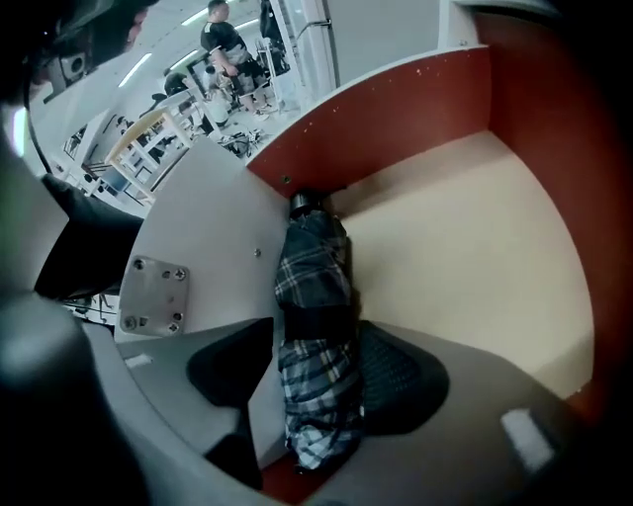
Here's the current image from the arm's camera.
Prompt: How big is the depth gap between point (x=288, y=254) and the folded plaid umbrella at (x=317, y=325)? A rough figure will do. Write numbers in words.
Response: three centimetres

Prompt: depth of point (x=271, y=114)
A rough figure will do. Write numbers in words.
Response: one hundred forty-one centimetres

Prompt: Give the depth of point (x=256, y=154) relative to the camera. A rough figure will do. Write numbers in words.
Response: fourteen centimetres

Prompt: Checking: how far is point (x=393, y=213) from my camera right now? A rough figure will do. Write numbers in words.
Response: fourteen centimetres

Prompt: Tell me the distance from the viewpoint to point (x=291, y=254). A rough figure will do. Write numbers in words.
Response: fourteen centimetres

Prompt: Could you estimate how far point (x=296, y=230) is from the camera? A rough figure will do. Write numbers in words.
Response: fifteen centimetres

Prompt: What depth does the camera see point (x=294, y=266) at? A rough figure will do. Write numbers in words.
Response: thirteen centimetres

